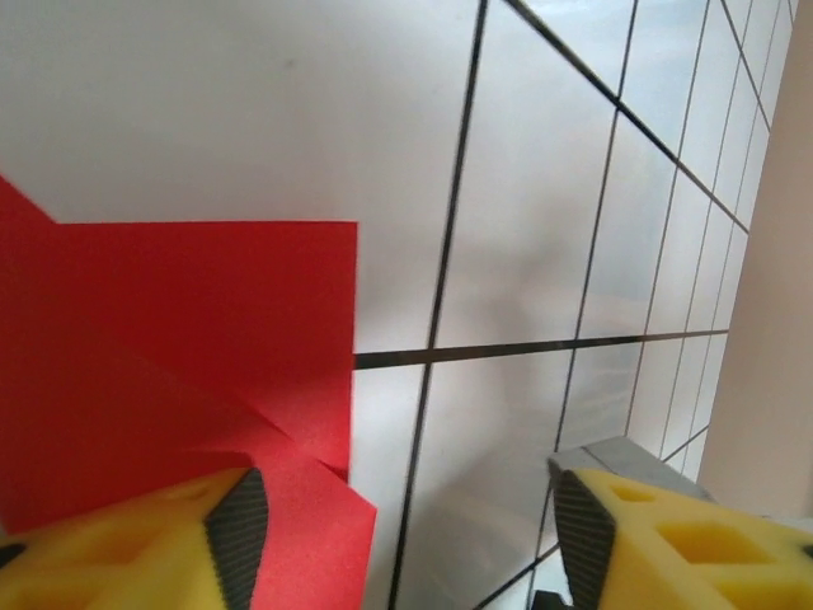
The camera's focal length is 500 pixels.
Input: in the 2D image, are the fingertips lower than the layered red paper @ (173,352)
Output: Yes
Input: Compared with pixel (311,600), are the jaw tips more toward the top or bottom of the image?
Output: Top
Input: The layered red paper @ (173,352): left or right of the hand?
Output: Left
